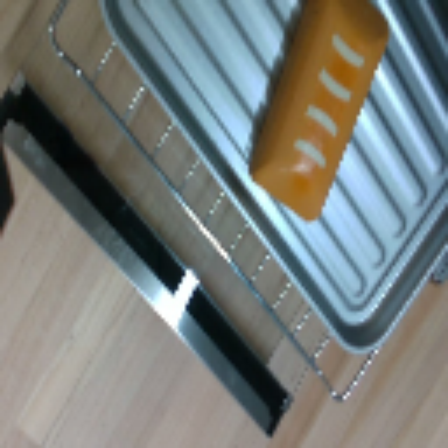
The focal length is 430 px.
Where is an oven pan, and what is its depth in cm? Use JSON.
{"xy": [211, 124], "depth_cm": 26.9}
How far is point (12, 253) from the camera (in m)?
0.318
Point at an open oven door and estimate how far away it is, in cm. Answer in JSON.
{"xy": [159, 281], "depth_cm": 32.1}
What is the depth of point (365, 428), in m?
0.425
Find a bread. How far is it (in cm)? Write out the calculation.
Pixel: (316, 103)
Opposite edges: (278, 88), (354, 116)
Span in the image = sqrt((354 - 278)^2 + (116 - 88)^2) = 81 px
Real span ≈ 4.6 cm
Depth = focal length * real span / span in the image = 430 * 4.6 / 81 = 24.4 cm
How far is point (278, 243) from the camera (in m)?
0.287
